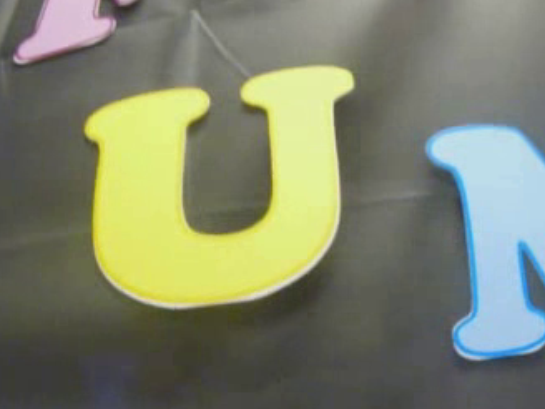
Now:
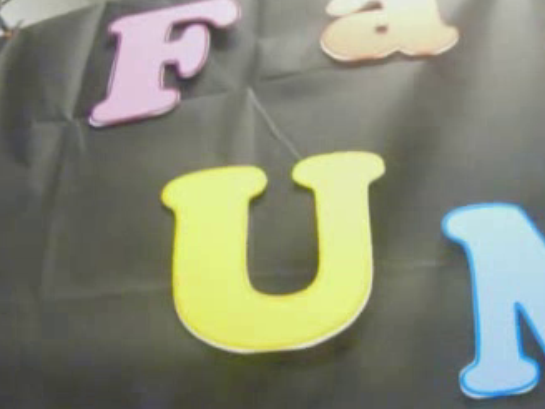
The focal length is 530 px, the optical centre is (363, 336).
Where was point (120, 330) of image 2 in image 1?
[36, 289]
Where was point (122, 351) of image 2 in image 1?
[39, 316]
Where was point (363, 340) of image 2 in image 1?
[329, 291]
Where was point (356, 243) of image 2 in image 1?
[319, 168]
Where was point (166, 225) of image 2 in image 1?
[90, 160]
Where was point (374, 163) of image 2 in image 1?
[341, 78]
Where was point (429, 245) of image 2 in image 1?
[409, 173]
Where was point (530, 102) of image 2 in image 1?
[524, 23]
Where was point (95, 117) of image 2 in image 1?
[20, 54]
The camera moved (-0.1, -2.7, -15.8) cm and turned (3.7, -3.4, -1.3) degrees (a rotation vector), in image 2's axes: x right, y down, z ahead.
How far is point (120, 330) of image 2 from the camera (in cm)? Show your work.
In image 1: (36, 289)
Lens distortion: too large to triangulate
Estimated depth ≈ 74.3 cm
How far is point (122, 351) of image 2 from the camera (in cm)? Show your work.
In image 1: (39, 316)
Lens distortion: too large to triangulate
Estimated depth ≈ 73.6 cm
